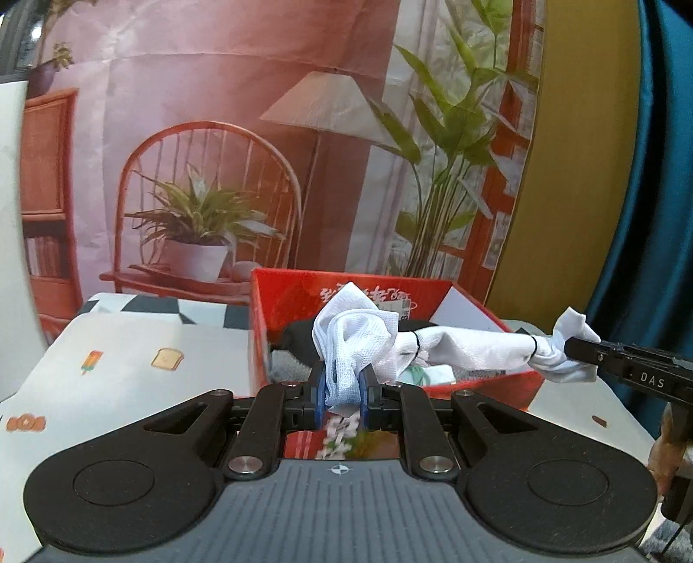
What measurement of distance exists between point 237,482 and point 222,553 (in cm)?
1.9

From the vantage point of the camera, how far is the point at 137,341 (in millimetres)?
397

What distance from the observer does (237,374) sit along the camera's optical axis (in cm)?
39.1

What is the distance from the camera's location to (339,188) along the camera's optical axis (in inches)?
24.26

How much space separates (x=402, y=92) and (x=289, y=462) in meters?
0.655

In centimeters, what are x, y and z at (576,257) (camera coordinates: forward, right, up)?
(64.7, 58.6, 8.2)

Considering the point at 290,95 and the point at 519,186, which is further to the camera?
the point at 519,186

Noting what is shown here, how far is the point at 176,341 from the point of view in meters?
0.420

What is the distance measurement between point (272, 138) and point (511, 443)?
0.608m

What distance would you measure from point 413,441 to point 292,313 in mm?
363

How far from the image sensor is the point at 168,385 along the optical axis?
340mm

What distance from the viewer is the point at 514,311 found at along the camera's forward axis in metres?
0.765

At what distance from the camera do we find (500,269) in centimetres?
75.4

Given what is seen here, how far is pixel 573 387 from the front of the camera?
18.06 inches

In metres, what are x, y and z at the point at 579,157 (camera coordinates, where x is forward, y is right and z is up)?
(0.570, 0.572, 0.318)

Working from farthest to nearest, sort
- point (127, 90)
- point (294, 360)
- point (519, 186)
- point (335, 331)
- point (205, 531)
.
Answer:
point (519, 186), point (127, 90), point (294, 360), point (335, 331), point (205, 531)

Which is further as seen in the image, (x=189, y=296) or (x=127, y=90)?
(x=189, y=296)

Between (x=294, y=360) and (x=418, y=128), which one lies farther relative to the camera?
(x=418, y=128)

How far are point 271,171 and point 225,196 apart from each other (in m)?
0.102

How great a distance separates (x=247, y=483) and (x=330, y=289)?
14.65 inches

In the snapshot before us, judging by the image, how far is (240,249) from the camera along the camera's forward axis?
63.8cm

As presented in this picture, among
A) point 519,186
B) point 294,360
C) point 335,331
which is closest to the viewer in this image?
point 335,331

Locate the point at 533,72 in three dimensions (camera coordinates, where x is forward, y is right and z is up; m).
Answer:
(0.533, 0.456, 0.514)
